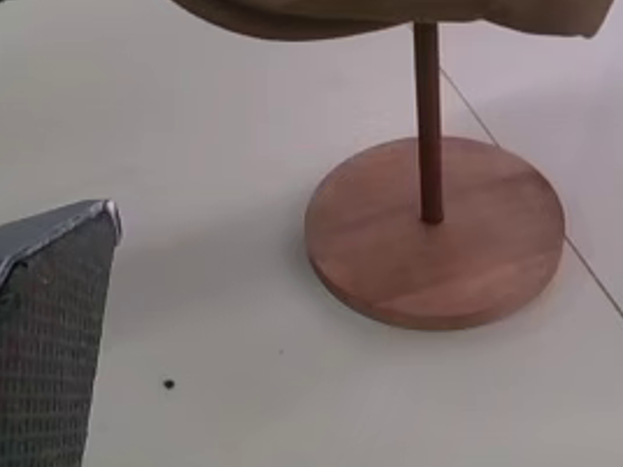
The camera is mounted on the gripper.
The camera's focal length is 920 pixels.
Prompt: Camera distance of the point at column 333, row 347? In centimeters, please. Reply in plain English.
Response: The point at column 333, row 347 appears at a camera distance of 46 cm.

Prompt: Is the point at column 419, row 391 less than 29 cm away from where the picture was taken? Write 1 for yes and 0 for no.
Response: 0

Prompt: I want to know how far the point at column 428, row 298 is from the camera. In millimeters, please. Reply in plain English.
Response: The point at column 428, row 298 appears at a camera distance of 463 mm.

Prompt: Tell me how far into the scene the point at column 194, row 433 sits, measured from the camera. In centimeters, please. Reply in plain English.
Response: From where the picture was taken, the point at column 194, row 433 is about 43 cm away.

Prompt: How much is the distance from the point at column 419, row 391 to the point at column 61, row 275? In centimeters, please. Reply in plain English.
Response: Between the point at column 419, row 391 and the point at column 61, row 275, the distance is 36 cm.

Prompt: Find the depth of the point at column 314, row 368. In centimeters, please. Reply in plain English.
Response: In camera coordinates, the point at column 314, row 368 has a depth of 45 cm.

